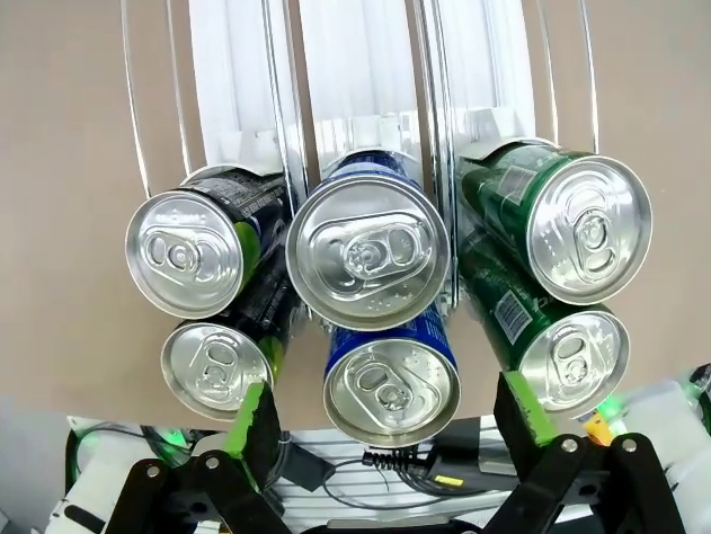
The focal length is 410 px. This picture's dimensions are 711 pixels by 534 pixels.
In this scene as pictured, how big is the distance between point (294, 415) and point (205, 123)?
0.240m

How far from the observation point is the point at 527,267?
5.11 inches

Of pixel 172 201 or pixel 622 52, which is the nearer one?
pixel 172 201

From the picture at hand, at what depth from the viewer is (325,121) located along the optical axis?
240mm

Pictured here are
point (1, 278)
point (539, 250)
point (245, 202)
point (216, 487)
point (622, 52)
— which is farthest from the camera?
point (1, 278)

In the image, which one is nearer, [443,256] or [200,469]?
[200,469]

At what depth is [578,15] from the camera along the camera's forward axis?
0.688 ft

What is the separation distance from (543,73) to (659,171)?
122mm

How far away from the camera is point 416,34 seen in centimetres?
21.9

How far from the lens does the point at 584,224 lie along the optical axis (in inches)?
4.70

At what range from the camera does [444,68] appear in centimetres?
22.5

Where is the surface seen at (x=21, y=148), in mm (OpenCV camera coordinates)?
(-286, -103, 255)

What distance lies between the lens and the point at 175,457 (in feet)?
1.708

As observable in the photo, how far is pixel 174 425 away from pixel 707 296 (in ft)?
1.702

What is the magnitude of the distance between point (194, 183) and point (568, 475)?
0.166 meters

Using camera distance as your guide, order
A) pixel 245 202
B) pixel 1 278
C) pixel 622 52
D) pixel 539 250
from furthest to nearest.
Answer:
1. pixel 1 278
2. pixel 622 52
3. pixel 245 202
4. pixel 539 250

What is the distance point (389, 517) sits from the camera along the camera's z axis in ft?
1.883

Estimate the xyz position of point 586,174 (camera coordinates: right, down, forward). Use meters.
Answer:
(0.075, -0.031, 0.116)

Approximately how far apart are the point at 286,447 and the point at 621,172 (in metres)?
0.522

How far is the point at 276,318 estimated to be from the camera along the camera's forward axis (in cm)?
18.8

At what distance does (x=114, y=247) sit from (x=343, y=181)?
0.247 meters

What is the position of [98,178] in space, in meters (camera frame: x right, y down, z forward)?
(-0.196, -0.068, 0.264)

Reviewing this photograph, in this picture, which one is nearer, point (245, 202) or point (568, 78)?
point (245, 202)
